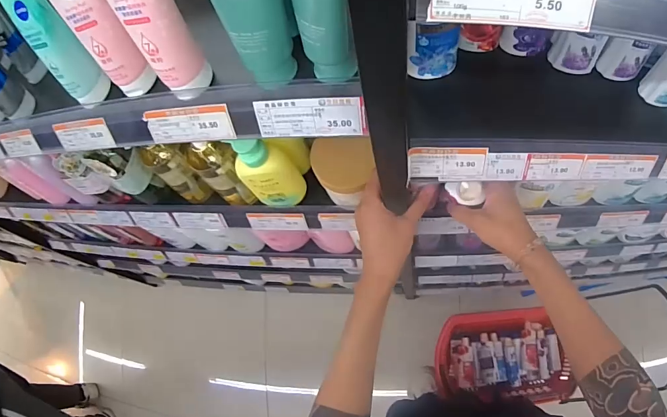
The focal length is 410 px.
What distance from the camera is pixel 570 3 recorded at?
6.84 inches

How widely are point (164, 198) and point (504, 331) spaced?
42.80 inches

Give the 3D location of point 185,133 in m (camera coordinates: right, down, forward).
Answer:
(-0.143, -0.066, 0.364)

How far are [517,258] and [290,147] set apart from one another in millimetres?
329

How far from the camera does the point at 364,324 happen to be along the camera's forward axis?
0.443m

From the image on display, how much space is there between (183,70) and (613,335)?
49.5cm

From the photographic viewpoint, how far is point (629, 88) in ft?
1.219

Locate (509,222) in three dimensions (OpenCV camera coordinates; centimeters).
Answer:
(19.4, 1.7, 42.2)

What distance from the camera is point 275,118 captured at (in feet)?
1.109

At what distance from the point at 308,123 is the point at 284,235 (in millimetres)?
533

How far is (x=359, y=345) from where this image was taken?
1.445 ft

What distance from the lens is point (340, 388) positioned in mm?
430

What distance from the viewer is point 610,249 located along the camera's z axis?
80.2 centimetres

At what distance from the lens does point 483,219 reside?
1.438ft

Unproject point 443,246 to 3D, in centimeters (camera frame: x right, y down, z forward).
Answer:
(23.4, 8.2, 84.6)

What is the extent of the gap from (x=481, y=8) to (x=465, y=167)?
0.228m

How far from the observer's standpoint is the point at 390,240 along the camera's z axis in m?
0.465

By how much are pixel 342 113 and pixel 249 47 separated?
0.306 feet
